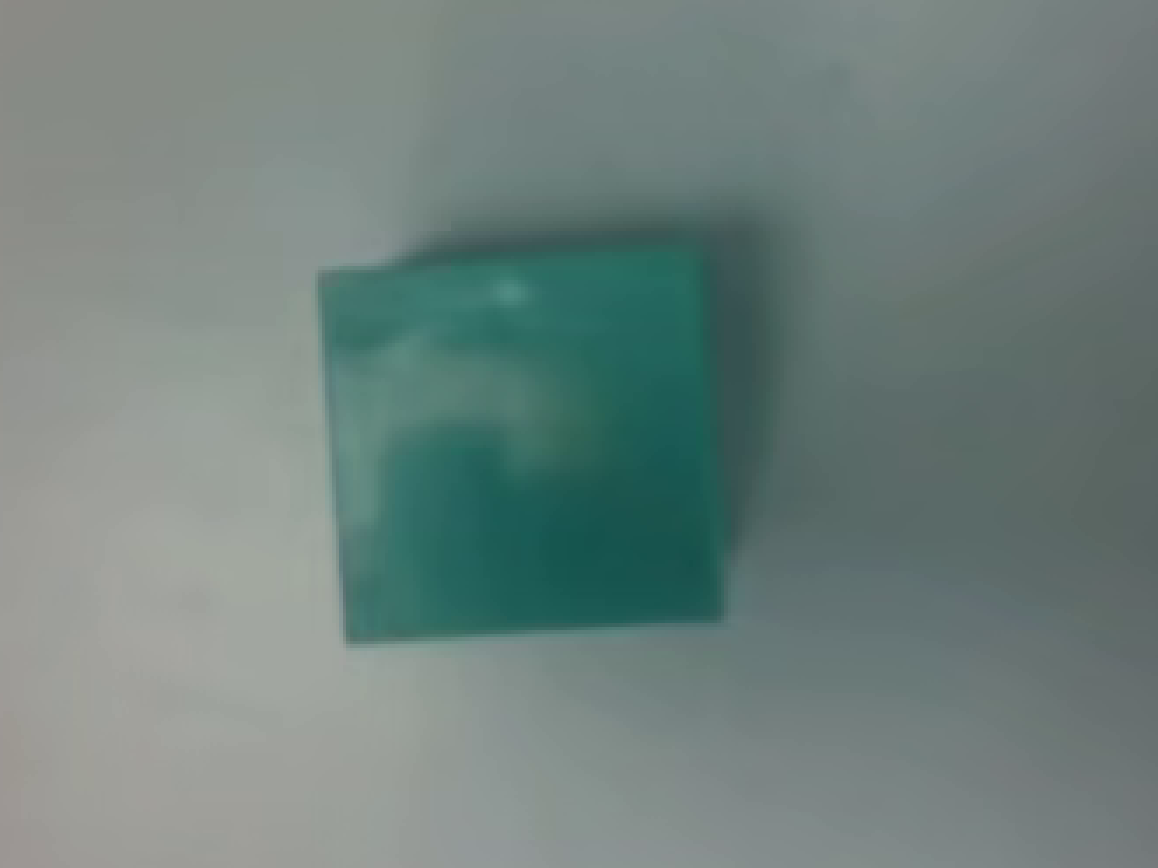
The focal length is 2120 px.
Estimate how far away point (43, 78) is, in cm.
26.6
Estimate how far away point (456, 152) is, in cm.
26.5
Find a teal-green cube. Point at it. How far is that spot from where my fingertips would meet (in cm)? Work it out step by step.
Where the fingertips would meet: pixel (726, 821), depth ~ 12.0 cm
Teal-green cube: pixel (523, 446), depth ~ 22.3 cm
Forward = object depth - fingertip depth = 22.3 - 12.0 = 10.3 cm
Right of the fingertips ~ -1.9 cm
Down from the fingertips ~ -1.4 cm
Straight-line distance = sqrt(forward**2 + right**2 + down**2) = sqrt(10.3**2 + (-1.9)**2 + (-1.4)**2) = 10.6 cm
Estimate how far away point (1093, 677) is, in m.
0.262
